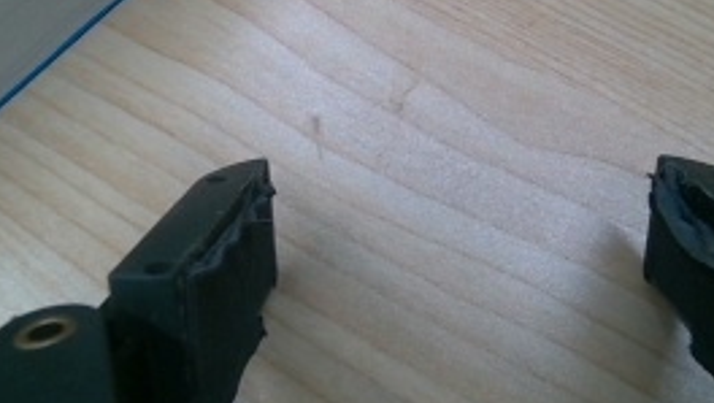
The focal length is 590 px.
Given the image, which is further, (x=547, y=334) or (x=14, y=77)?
(x=14, y=77)

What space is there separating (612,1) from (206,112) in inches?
3.70

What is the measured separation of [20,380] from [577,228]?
87 mm

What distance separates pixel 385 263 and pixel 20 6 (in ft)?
0.29

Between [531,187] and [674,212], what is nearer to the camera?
[674,212]

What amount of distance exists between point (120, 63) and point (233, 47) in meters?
0.02

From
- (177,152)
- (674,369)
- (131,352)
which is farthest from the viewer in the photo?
(177,152)

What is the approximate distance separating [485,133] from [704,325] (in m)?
0.06

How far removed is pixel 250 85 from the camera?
0.12 meters

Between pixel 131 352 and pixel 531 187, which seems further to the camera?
pixel 531 187

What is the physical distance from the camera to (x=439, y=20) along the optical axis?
5.06 inches

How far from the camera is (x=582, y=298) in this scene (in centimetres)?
10.2

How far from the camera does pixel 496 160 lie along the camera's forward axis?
11.4cm

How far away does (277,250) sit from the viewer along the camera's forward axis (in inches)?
4.33

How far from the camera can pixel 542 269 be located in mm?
105

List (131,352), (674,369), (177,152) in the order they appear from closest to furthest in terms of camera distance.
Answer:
1. (131,352)
2. (674,369)
3. (177,152)

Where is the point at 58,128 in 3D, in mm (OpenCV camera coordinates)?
(-60, -15, 124)

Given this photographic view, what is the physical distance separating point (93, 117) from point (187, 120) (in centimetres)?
2.0

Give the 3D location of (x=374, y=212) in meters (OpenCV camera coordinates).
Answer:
(0.004, 0.002, 0.111)

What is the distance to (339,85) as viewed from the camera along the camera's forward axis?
123 millimetres

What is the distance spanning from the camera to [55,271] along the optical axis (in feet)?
0.37

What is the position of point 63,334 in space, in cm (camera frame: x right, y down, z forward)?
(-3.1, 1.4, 6.6)

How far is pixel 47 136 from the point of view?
123 mm
